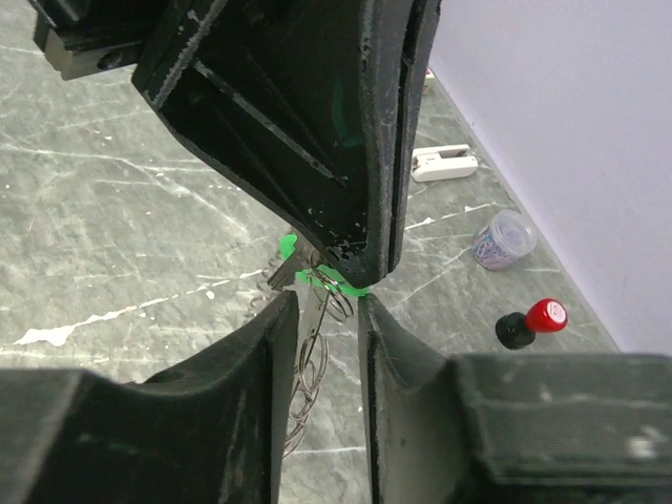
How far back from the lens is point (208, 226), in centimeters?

42.3 cm

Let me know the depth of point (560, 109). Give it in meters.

0.546 m

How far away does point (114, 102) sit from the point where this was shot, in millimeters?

455 mm

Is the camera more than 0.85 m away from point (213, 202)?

No

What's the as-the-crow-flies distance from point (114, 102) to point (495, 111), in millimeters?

519 mm

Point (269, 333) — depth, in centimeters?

10.2 cm

